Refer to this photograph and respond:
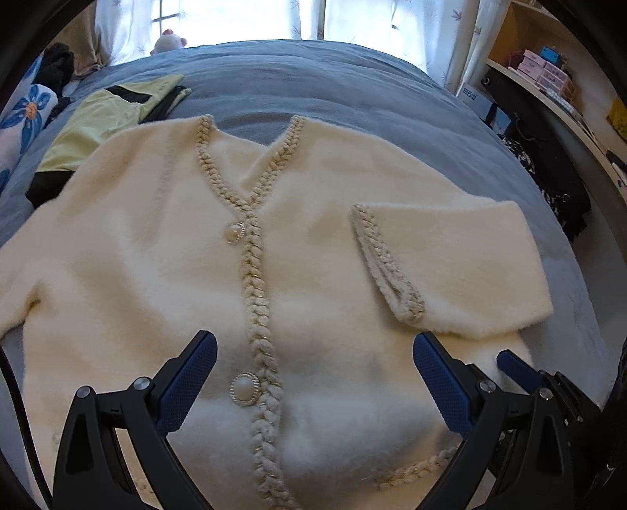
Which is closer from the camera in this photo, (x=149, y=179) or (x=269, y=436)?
(x=269, y=436)

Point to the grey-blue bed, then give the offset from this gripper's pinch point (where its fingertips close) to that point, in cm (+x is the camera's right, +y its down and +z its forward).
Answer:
(313, 82), offset (0.3, -42.5, 27.2)

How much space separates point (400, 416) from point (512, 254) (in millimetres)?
242

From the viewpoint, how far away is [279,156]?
248mm

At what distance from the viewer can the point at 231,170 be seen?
0.237m

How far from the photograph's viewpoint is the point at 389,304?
0.589ft

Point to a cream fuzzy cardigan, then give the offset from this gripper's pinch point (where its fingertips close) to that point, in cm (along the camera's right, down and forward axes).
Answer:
(313, 243), offset (0.1, -5.4, 7.4)

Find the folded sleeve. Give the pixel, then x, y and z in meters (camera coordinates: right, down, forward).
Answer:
(450,258), at (0.139, -0.008, 0.216)

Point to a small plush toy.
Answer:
[169,39]

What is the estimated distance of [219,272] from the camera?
17.6cm

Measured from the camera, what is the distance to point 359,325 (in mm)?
173

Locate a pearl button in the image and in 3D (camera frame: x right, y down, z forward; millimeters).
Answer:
(243, 388), at (-41, 73, 128)

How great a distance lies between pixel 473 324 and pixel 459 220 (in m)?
0.129

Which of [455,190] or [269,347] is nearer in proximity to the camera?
[269,347]

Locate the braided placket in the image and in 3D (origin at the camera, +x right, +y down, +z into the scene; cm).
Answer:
(257,283), at (-4.1, 1.2, 17.6)

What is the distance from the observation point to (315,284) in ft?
0.609

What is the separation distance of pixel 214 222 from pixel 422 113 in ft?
1.688

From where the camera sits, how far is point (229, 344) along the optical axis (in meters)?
0.144

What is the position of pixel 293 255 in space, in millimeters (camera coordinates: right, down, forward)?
(-15, -9, 195)

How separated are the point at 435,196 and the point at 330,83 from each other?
0.359 m

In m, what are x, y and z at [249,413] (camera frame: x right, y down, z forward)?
(-0.035, 0.082, 0.115)

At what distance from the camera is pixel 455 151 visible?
1.215 ft

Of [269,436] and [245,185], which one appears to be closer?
[269,436]
